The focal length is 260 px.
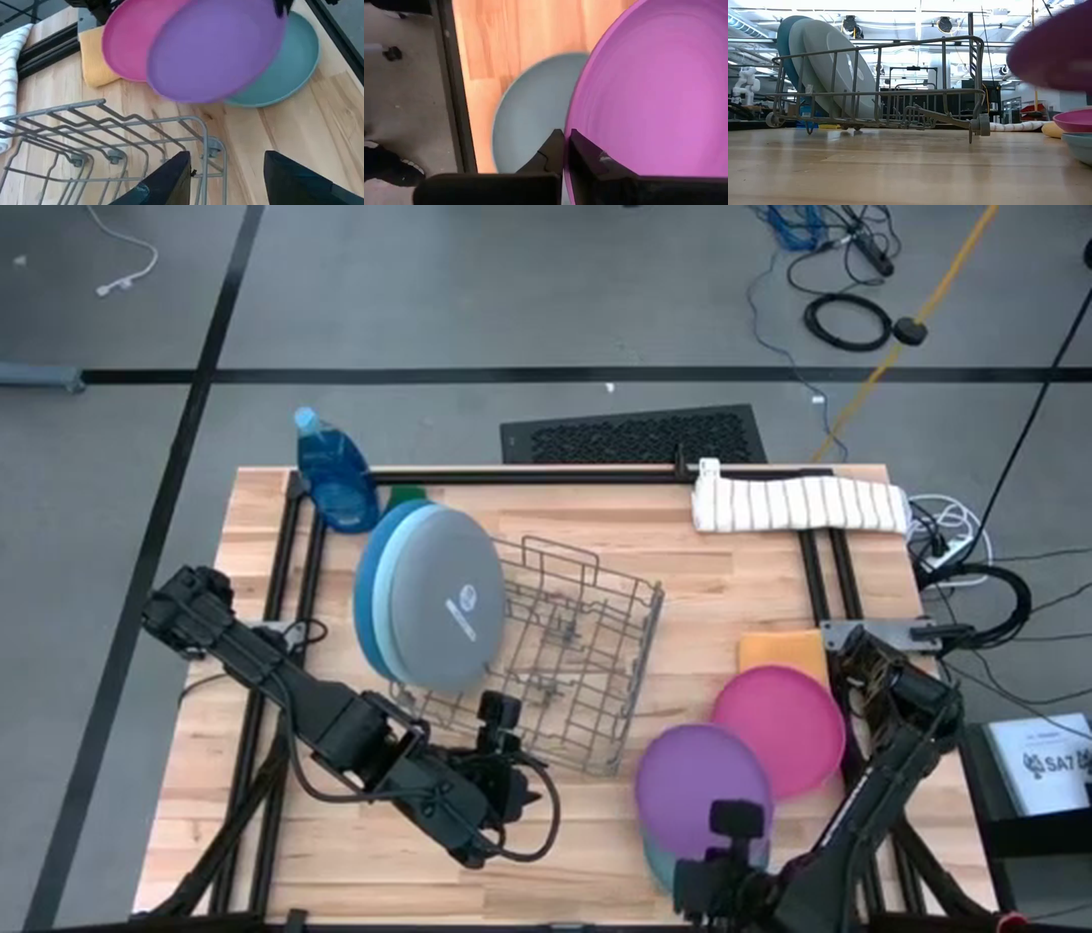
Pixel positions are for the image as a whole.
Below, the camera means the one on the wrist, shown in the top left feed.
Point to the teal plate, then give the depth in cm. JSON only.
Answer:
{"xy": [284, 61], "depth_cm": 39.0}

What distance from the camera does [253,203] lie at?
312 millimetres

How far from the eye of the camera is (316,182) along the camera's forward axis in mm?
71

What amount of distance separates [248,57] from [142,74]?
0.766 feet

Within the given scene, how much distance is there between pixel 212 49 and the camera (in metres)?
0.342

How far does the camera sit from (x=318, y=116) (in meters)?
0.330

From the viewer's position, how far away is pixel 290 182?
0.254ft

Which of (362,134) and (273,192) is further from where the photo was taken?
(362,134)

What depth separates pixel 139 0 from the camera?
54.4 centimetres

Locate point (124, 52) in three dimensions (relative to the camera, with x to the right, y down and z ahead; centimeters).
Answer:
(-10.8, -9.5, 52.2)

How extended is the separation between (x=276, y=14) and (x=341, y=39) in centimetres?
14.3

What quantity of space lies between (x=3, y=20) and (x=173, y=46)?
335.4 cm

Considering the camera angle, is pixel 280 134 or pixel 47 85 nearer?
pixel 280 134

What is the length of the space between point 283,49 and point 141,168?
290 millimetres

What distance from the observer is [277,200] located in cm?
8.9

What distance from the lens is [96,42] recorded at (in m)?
0.552

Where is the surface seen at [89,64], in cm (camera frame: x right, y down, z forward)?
(-18.0, -7.3, 53.6)

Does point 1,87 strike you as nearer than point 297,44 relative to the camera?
No
